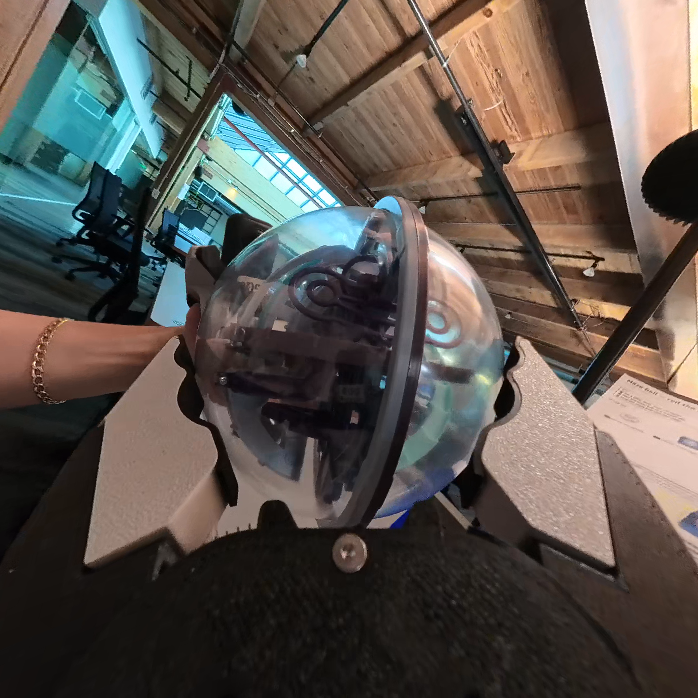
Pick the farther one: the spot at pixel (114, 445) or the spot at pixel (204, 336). The spot at pixel (204, 336).
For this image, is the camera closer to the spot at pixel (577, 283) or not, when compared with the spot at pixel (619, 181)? No.
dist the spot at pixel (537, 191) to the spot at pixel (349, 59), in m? 2.58 m.
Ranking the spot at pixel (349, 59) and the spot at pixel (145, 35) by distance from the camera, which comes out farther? The spot at pixel (145, 35).
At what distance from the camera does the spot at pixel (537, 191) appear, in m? 3.36 m.
